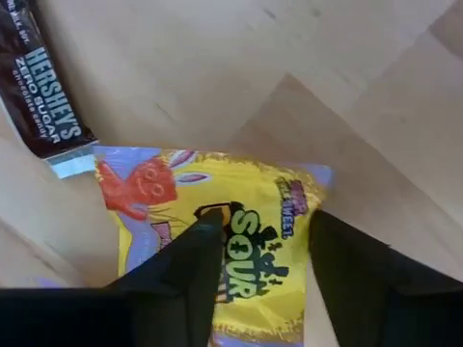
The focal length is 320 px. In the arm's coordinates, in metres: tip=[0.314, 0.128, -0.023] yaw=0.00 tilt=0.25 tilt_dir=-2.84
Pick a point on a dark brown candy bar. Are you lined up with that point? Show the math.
Dark brown candy bar: at (42, 117)
Going straight down, the gripper lands at: (274, 224)
Gap right in the image ≈ -0.073 m
Gap up in the image ≈ 0.037 m
Image right, in the arm's axes = (cos(yaw), sin(yaw)) = (cos(0.00), sin(0.00)) = (1.000, 0.000)
Image up, in the arm's axes = (-sin(yaw), cos(yaw)) = (0.000, 1.000)
Move = gap right * image right + gap up * image up = -0.073 * (1.000, 0.000) + 0.037 * (0.000, 1.000) = (-0.073, 0.037) m
Target = tip + move = (0.314, 0.128) + (-0.073, 0.037) = (0.241, 0.165) m
Length of the move = sqrt((-0.073)^2 + 0.037^2) = 0.082 m
Lined up (within 0.02 m)? 0.082 >= 0.02, so no
